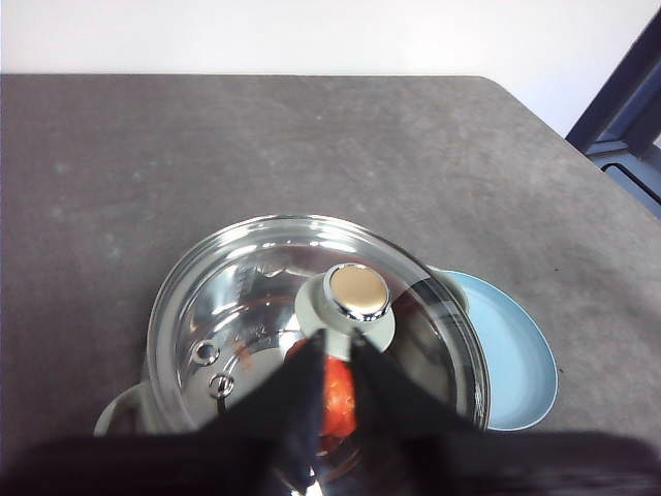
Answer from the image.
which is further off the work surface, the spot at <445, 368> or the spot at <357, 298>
the spot at <357, 298>

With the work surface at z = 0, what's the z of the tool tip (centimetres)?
29.8 centimeters

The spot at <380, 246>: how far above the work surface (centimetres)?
13.8 centimeters

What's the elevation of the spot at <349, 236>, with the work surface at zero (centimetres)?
13.7 centimeters

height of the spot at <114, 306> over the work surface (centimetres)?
0.0 centimeters

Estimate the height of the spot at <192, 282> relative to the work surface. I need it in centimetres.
14.0 centimeters

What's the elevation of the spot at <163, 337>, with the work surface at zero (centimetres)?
13.8 centimeters

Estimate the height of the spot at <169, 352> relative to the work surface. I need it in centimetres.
13.6 centimeters

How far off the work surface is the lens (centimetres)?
40.7 centimeters

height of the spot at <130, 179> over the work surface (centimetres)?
0.0 centimeters

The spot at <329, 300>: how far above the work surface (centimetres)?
19.1 centimeters

